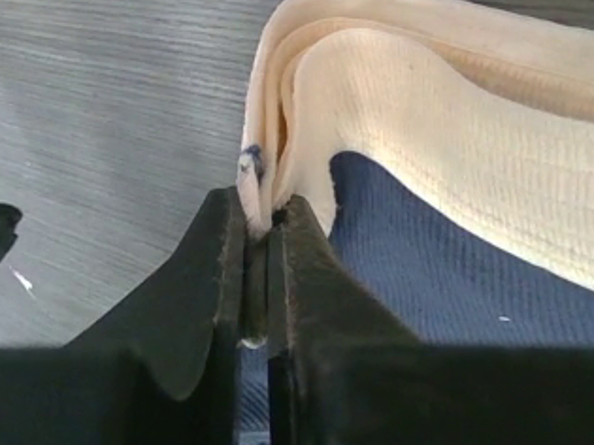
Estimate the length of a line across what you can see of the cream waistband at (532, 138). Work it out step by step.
True span ≈ 4.1 cm
Edge pixels: (509, 251), (557, 25)
Apparent span = sqrt((557 - 509)^2 + (251 - 25)^2) = 231 px
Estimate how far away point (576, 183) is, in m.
0.133
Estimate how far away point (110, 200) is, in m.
0.270
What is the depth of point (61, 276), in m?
0.331
